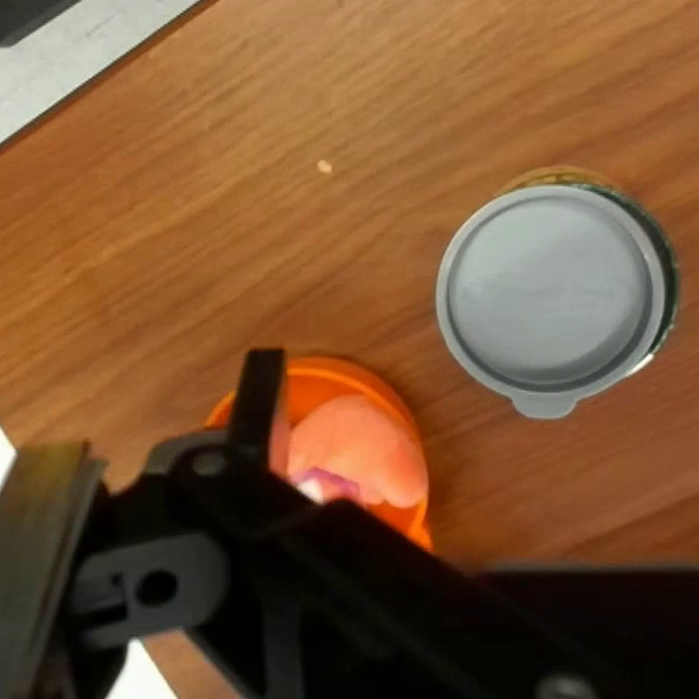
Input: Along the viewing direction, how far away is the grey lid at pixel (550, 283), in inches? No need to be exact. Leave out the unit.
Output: 10
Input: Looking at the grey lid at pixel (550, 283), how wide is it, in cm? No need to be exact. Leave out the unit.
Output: 7
